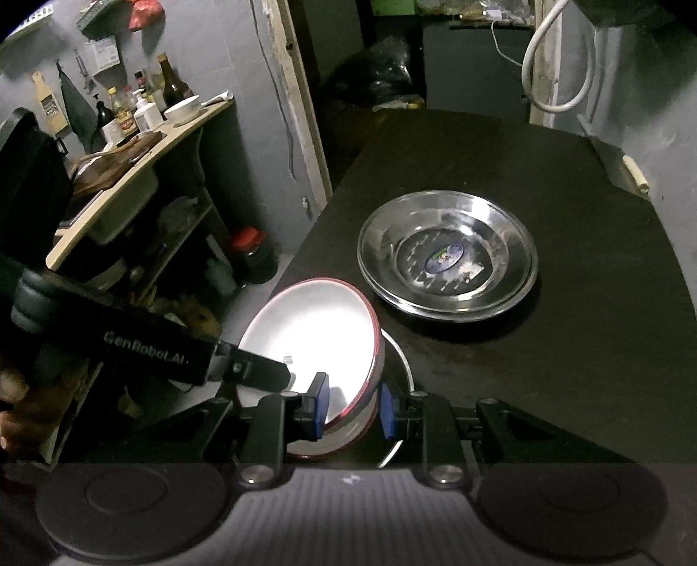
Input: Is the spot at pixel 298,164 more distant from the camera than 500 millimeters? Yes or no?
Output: Yes.
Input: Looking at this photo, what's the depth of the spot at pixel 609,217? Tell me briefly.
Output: Maybe 320 millimeters.
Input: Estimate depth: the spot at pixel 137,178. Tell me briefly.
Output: Approximately 752 millimeters.
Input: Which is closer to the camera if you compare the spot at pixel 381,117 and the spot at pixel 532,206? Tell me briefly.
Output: The spot at pixel 532,206 is nearer the lens.
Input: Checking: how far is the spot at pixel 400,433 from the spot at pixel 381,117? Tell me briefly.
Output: Best guess: 1841 millimeters.
